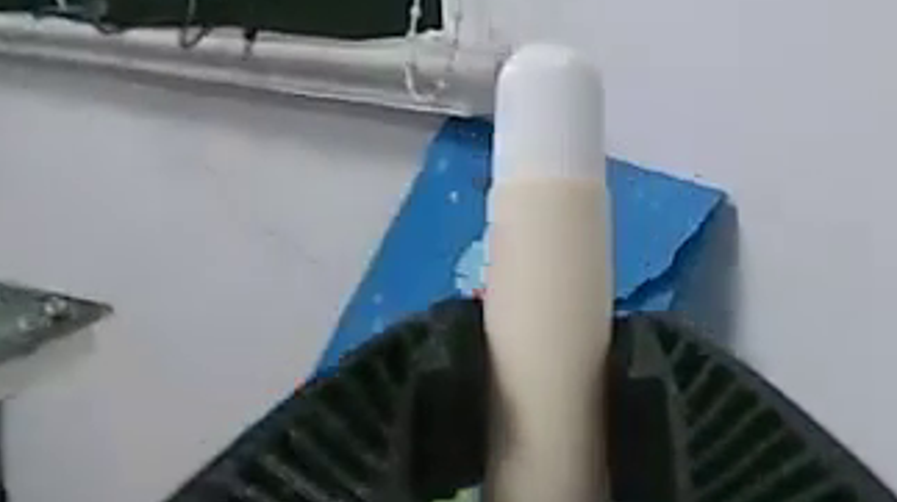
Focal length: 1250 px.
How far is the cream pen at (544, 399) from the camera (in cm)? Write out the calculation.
Real size ≈ 1.2 cm
Opposite edges: (490, 399), (604, 399)
Size in pixels = 604 − 490 = 114 px
Depth = focal length × real size / size in pixels = 1250 × 1.2 / 114 = 13.2 cm
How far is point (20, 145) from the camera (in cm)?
103.9
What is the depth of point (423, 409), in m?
0.114
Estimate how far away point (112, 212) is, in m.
0.933
